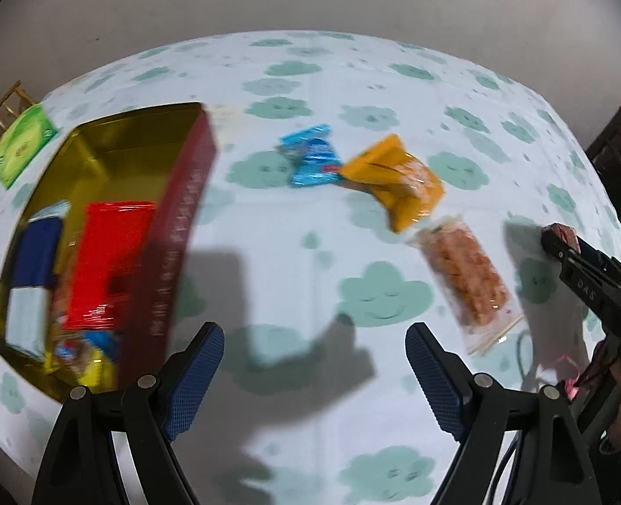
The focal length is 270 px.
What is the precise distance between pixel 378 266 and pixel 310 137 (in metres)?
0.117

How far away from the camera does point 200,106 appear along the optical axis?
0.181 m

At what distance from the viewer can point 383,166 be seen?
189 millimetres

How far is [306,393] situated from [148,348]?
9.7cm

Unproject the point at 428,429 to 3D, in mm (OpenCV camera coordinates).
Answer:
(76, 115, 135)

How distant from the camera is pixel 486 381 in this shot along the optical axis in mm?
64

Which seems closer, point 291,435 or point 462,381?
point 462,381

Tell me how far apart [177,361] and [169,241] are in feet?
0.316

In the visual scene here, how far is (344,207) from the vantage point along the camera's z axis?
0.663 feet

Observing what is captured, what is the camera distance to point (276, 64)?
30.0 cm

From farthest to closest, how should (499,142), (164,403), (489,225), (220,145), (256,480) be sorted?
(499,142), (220,145), (489,225), (256,480), (164,403)

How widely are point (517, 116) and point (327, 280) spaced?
0.435 m

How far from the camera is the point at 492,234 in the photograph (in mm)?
200

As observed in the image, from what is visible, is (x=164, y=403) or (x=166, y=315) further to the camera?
(x=166, y=315)

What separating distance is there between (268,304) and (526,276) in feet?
0.730

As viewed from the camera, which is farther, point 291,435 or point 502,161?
point 502,161

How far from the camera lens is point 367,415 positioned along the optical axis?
141mm

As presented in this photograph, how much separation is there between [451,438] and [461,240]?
14.3cm

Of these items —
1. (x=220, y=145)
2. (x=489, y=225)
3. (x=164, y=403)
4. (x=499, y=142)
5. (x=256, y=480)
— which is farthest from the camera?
(x=499, y=142)

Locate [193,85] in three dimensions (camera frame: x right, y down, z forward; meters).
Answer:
(-0.153, -0.217, 0.277)

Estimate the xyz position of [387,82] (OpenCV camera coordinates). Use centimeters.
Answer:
(10.0, -22.5, 29.3)

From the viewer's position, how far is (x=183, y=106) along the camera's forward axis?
18.2cm

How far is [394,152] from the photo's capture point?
19.5 cm
